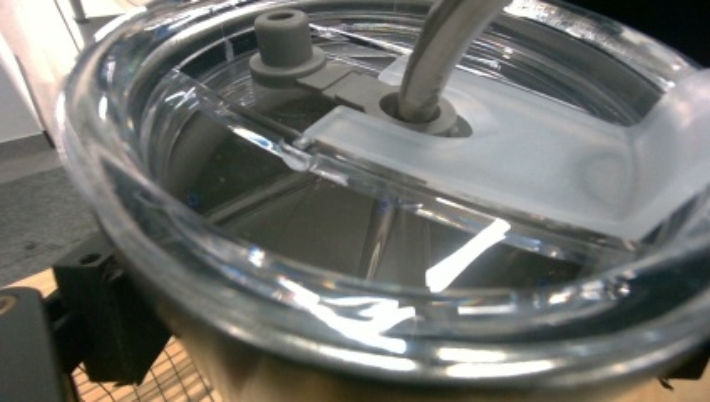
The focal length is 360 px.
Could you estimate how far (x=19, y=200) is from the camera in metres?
1.169

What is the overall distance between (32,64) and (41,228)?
1055mm

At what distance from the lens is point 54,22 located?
146.4cm

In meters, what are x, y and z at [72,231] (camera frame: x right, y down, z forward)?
(-0.861, 0.093, 1.099)

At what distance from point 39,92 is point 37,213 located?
77.6 cm

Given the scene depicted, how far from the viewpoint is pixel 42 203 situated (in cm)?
117.1

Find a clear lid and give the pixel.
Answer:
[369,208]

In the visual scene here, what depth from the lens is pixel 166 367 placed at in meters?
0.264

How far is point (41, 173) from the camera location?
4.152 ft

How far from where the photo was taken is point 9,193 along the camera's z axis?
1.187 meters

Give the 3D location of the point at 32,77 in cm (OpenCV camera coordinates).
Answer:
(-147.4, -56.4, 165.0)

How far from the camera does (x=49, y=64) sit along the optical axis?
1678 mm

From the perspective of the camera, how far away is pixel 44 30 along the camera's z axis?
1.496 metres
